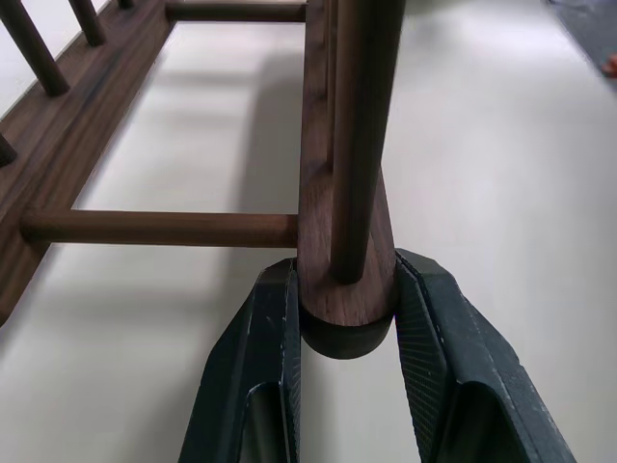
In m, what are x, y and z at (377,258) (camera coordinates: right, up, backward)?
(0.016, -0.006, -0.090)

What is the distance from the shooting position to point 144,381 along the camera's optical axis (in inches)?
4.62

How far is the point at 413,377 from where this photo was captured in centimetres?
7.5

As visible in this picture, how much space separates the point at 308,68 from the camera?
0.469ft

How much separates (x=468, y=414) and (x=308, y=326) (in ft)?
0.118

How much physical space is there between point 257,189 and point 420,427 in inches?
4.87

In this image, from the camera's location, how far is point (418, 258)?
8.8cm

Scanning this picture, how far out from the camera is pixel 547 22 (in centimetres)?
28.8

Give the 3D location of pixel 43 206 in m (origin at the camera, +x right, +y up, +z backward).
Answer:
(-0.081, 0.009, -0.115)

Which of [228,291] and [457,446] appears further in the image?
[228,291]

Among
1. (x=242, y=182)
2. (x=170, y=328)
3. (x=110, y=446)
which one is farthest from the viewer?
(x=242, y=182)

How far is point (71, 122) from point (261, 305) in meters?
0.104

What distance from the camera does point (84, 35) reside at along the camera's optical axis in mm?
157

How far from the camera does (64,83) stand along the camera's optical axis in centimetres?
13.5

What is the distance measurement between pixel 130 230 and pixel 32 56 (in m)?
0.073

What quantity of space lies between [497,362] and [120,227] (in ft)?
0.319

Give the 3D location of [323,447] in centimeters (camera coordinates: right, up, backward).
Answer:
(0.4, -5.9, -10.5)

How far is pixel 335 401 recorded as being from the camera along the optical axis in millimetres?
112

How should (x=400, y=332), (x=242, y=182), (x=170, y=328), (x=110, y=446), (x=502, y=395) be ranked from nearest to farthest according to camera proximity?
(x=502, y=395)
(x=400, y=332)
(x=110, y=446)
(x=170, y=328)
(x=242, y=182)

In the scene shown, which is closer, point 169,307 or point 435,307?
point 435,307

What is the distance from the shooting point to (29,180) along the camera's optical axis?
0.111 m

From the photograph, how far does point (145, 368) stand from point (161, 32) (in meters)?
0.165

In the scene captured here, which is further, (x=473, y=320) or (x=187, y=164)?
(x=187, y=164)
